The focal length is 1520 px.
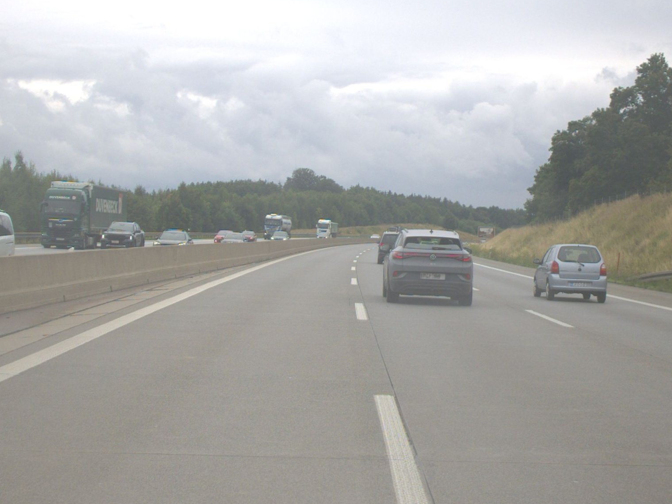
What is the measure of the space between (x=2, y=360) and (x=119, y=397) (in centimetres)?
348

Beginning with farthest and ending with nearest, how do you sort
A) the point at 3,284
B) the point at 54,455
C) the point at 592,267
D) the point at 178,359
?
the point at 592,267
the point at 3,284
the point at 178,359
the point at 54,455

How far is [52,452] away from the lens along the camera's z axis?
10.1 m

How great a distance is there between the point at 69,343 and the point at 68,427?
24.6ft

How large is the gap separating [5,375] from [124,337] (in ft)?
16.4

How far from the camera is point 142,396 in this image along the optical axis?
13.4m

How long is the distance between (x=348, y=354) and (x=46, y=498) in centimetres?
1008

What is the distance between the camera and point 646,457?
412 inches

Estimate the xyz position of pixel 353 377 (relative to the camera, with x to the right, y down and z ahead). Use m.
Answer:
(0.18, 1.28, 15.56)

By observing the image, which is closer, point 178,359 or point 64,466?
point 64,466

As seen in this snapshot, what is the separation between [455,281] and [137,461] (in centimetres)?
2083

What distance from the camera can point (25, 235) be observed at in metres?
39.2

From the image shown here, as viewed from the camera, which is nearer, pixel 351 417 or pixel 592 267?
pixel 351 417

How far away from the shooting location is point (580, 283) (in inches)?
1432

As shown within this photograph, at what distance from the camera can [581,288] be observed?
36.4 metres

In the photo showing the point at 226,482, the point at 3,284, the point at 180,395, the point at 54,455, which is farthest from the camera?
the point at 3,284

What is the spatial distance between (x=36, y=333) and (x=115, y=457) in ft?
36.7

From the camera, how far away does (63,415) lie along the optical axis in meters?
11.9

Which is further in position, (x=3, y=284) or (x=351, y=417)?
(x=3, y=284)

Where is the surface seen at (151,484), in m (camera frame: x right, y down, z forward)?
(-1.09, 1.37, 8.96)

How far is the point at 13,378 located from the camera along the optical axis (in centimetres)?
1459

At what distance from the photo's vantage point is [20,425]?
11.3 meters

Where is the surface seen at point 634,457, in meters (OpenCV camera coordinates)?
(2.05, 1.41, 10.46)
